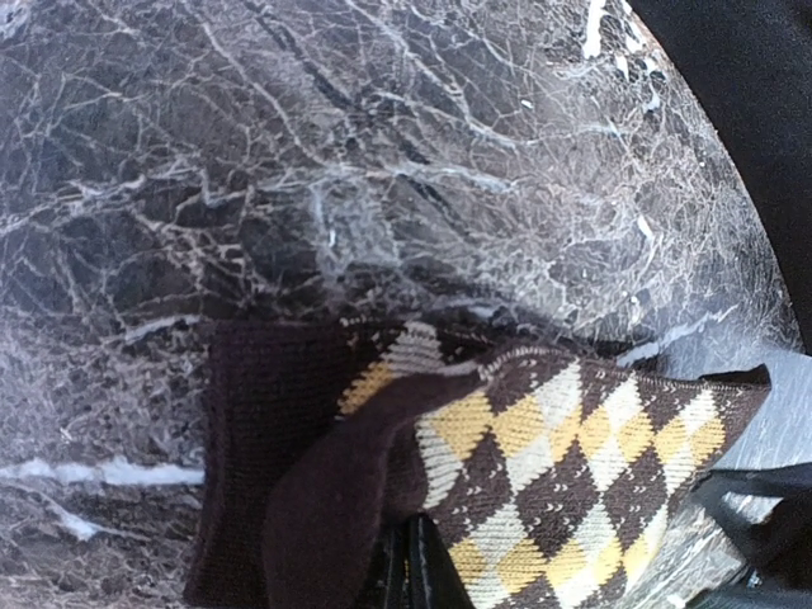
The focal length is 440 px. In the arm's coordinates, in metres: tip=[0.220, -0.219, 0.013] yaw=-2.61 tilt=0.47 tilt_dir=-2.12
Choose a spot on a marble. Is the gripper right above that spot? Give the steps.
Marble: pixel (500, 161)
Spot straight below the gripper: (395, 522)
Error right in the image ≈ 0.027 m
Error up in the image ≈ 0.084 m
Image right, in the arm's axes = (cos(yaw), sin(yaw)) = (cos(-2.61), sin(-2.61)) = (-0.862, -0.507)
Image up, in the arm's axes = (-sin(yaw), cos(yaw)) = (0.507, -0.862)
Move = error right × image right + error up × image up = 0.027 × (-0.862, -0.507) + 0.084 × (0.507, -0.862) = (0.019, -0.086) m
Target = tip + move = (0.220, -0.219) + (0.019, -0.086) = (0.239, -0.305) m
Distance to move = √(0.019² + (-0.086)²) = 0.088 m
Lined up (within 0.02 m)? 0.088 ≥ 0.02, so no
